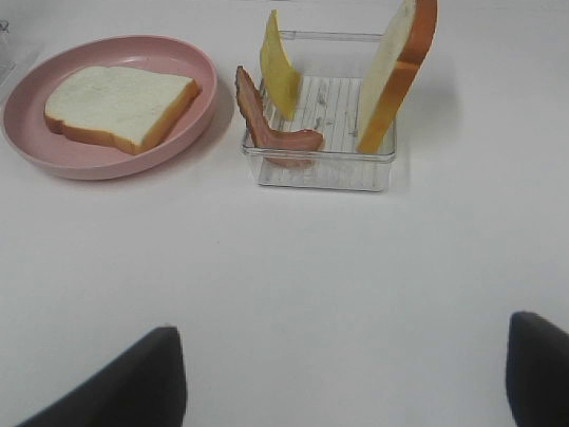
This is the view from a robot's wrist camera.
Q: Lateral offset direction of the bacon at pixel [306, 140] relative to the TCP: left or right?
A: My answer: left.
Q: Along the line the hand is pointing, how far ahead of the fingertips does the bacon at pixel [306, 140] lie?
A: 15.4 in from the fingertips.
